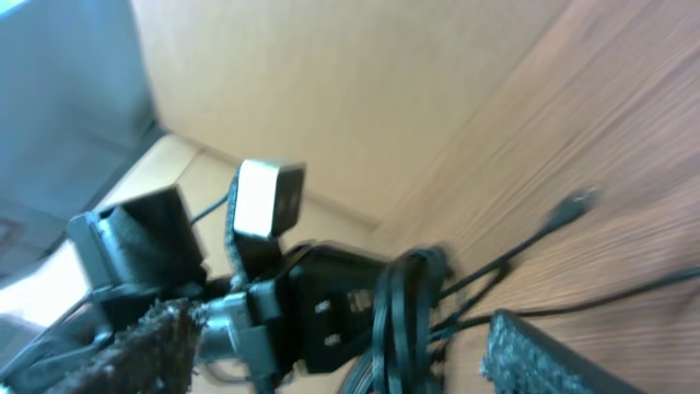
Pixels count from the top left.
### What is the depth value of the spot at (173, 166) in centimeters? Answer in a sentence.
The camera is 117.1 cm from the spot at (173, 166).

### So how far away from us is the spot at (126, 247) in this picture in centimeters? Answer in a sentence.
The spot at (126, 247) sits about 21.4 cm away.

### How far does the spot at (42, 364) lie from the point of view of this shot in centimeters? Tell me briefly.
22.1 cm from the camera.

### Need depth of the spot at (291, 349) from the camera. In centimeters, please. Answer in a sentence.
I'd estimate 19.5 cm.

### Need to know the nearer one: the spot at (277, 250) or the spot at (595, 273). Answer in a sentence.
It looks like the spot at (277, 250) is nearer.

